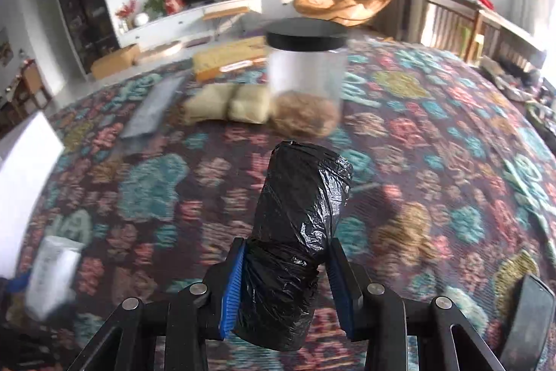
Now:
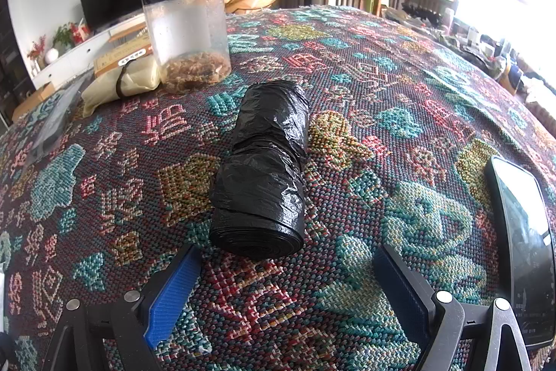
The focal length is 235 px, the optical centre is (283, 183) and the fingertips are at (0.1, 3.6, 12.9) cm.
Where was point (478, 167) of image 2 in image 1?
[513, 279]
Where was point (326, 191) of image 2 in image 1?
[393, 281]
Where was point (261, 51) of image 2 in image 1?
[367, 105]
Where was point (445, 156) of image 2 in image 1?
[491, 265]
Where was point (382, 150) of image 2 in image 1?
[446, 253]
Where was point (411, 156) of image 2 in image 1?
[465, 262]
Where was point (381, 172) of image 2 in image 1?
[437, 275]
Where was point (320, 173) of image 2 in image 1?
[395, 266]
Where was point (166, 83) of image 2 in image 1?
[275, 121]
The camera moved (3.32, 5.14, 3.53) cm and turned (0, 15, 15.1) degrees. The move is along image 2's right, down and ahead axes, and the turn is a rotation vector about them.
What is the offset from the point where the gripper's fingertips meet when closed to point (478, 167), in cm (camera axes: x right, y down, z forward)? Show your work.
In image 1: (513, 279)
Lens distortion: too large to triangulate
Depth ≈ 15.1 cm
Right of the camera ≈ 16.8 cm
Down from the camera ≈ -1.5 cm
From the fingertips = (right, down, depth) - fingertips = (16.8, -1.5, 15.1) - (0.1, 3.6, 12.9) = (16.7, -5.1, 2.2) cm
Between the fingers? no
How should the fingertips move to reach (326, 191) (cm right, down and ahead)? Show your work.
In image 1: (393, 281)
Lens distortion: too large to triangulate
Depth ≈ 13.7 cm
Right of the camera = (x - centre x) × depth / focal length = (326 - 283) × 13.7 / 235 = 2.5 cm
Down from the camera = (y - centre y) × depth / focal length = (191 - 183) × 13.7 / 235 = 0.5 cm
From the fingertips = (right, down, depth) - fingertips = (2.5, 0.5, 13.7) - (0.1, 3.6, 12.9) = (2.4, -3.1, 0.8) cm
Between the fingers? no
